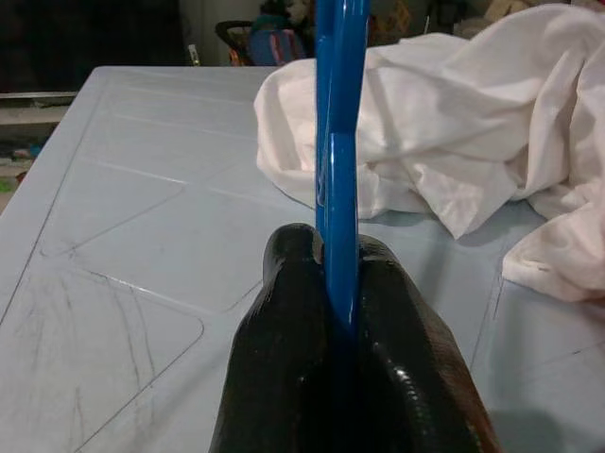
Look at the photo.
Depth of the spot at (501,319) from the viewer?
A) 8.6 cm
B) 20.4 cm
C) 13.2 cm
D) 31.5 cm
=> B)
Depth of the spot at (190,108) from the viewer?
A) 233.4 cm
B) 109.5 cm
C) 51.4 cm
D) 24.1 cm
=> C)
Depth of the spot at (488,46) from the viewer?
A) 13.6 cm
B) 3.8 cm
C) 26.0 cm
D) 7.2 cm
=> C)
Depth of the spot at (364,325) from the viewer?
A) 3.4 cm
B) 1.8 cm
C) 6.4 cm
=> C)
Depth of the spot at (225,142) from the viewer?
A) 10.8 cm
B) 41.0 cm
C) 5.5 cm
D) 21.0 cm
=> B)
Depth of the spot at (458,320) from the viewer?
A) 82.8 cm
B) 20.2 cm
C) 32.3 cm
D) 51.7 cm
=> B)
